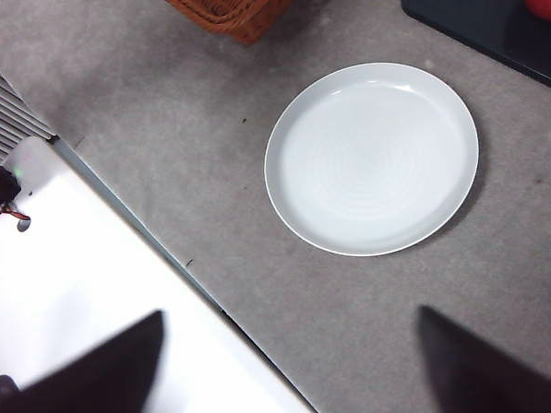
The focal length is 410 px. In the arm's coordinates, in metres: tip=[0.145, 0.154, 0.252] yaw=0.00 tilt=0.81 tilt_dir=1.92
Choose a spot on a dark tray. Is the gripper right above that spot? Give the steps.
Dark tray: at (540, 48)
Spot straight below the gripper: (386, 362)
Error right in the image ≈ 0.150 m
Error up in the image ≈ 0.256 m
Image right, in the arm's axes = (cos(yaw), sin(yaw)) = (cos(0.00), sin(0.00)) = (1.000, 0.000)
Image up, in the arm's axes = (-sin(yaw), cos(yaw)) = (0.000, 1.000)
Move = error right · image right + error up · image up = 0.150 · (1.000, 0.000) + 0.256 · (0.000, 1.000) = (0.150, 0.256) m
Target = tip + move = (0.145, 0.154) + (0.150, 0.256) = (0.295, 0.410) m
Distance to move = √(0.150² + 0.256²) = 0.297 m
Lined up (within 0.02 m)? 0.297 ≥ 0.02, so no
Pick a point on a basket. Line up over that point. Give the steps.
Basket: at (241, 18)
Spot straight below the gripper: (386, 362)
Error right in the image ≈ -0.105 m
Error up in the image ≈ 0.305 m
Image right, in the arm's axes = (cos(yaw), sin(yaw)) = (cos(0.00), sin(0.00)) = (1.000, 0.000)
Image up, in the arm's axes = (-sin(yaw), cos(yaw)) = (0.000, 1.000)
Move = error right · image right + error up · image up = -0.105 · (1.000, 0.000) + 0.305 · (0.000, 1.000) = (-0.105, 0.305) m
Target = tip + move = (0.145, 0.154) + (-0.105, 0.305) = (0.040, 0.459) m
Distance to move = √((-0.105)² + 0.305²) = 0.323 m
Lined up before moving (within 0.02 m)? 0.323 ≥ 0.02, so no
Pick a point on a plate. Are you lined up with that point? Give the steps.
Plate: at (372, 154)
Spot straight below the gripper: (386, 362)
Error right in the image ≈ 0.001 m
Error up in the image ≈ 0.179 m
Image right, in the arm's axes = (cos(yaw), sin(yaw)) = (cos(0.00), sin(0.00)) = (1.000, 0.000)
Image up, in the arm's axes = (-sin(yaw), cos(yaw)) = (0.000, 1.000)
Move = error right · image right + error up · image up = 0.001 · (1.000, 0.000) + 0.179 · (0.000, 1.000) = (0.001, 0.179) m
Target = tip + move = (0.145, 0.154) + (0.001, 0.179) = (0.146, 0.333) m
Distance to move = √(0.001² + 0.179²) = 0.179 m
Lined up (within 0.02 m)? 0.179 ≥ 0.02, so no
